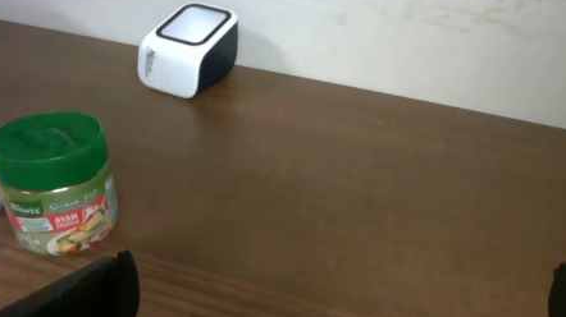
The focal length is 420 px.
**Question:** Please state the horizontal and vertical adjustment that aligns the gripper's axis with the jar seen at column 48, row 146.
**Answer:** left 18.6 centimetres, down 4.9 centimetres

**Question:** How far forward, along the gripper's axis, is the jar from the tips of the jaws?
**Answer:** 16.6 centimetres

